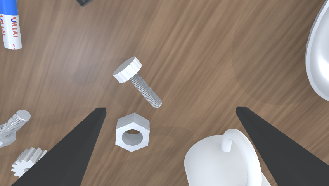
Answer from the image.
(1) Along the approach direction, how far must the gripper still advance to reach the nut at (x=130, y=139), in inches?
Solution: 1.8 in
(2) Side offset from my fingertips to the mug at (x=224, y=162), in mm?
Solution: right: 53 mm
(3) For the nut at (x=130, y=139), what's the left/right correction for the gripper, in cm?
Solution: left: 3.9 cm
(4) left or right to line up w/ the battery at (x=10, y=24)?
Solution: left
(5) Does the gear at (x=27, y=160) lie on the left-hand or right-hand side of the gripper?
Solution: left
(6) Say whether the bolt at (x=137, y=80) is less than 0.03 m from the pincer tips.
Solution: no
